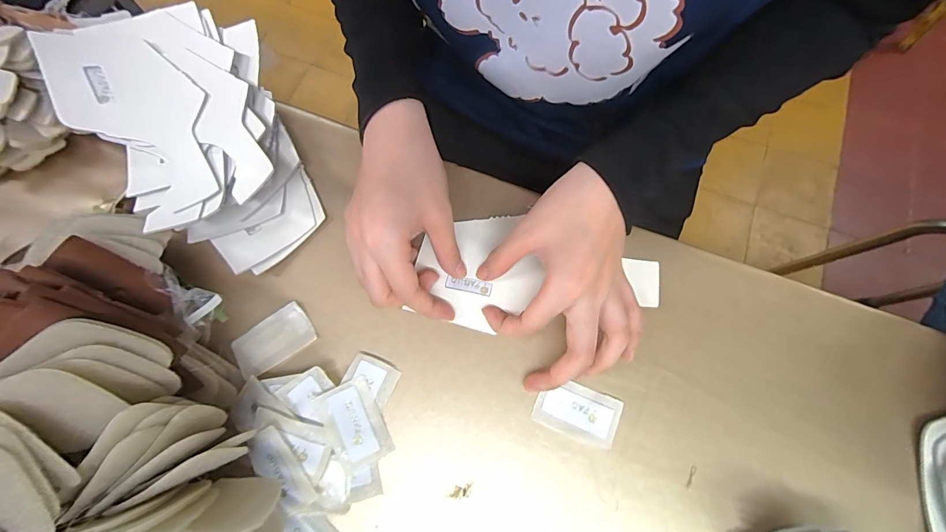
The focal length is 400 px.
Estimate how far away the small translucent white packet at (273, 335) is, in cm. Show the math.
Edges: (237, 365), (309, 318)
Physical span ≈ 6.2 cm
Span in pixels = √((309 − 237)² + (365 − 318)²) = 86 px
Depth = focal length × physical span / span in pixels = 400 × 6.2 / 86 = 28.8 cm
